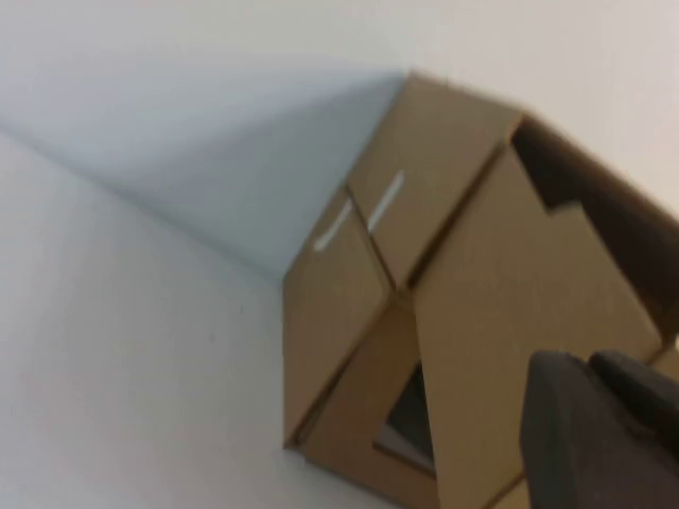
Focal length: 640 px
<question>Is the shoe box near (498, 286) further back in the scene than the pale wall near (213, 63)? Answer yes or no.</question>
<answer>no</answer>
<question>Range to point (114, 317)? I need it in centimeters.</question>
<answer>48.6 centimeters</answer>
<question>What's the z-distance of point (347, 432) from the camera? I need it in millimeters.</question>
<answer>439 millimeters</answer>
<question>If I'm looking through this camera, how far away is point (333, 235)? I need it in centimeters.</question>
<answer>59.8 centimeters</answer>
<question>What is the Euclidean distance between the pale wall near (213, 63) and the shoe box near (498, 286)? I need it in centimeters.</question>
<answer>41.7 centimeters</answer>
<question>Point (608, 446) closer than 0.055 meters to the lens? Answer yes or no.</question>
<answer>no</answer>
